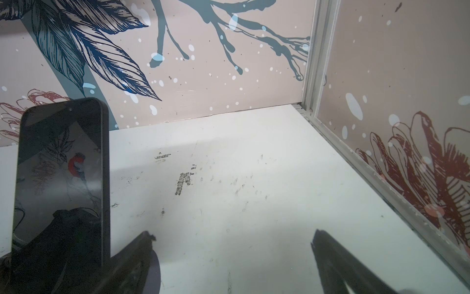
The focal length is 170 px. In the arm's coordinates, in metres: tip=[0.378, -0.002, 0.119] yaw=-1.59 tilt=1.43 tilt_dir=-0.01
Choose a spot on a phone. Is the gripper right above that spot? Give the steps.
Phone: at (61, 213)
Going straight down, the gripper lands: below the image
Error right in the image ~ -0.130 m
Error up in the image ~ 0.027 m
Image right, in the arm's axes = (cos(yaw), sin(yaw)) = (cos(-1.59), sin(-1.59)) = (-0.019, -1.000)
Image up, in the arm's axes = (-sin(yaw), cos(yaw)) = (1.000, -0.019)
Move = error right * image right + error up * image up = -0.130 * (-0.019, -1.000) + 0.027 * (1.000, -0.019) = (0.029, 0.129) m
Goal = tip + move = (0.378, -0.002) + (0.029, 0.129) = (0.407, 0.127) m
Distance to move = sqrt(0.029**2 + 0.129**2) = 0.132 m
Lined up (within 0.02 m)? 0.132 >= 0.02, so no
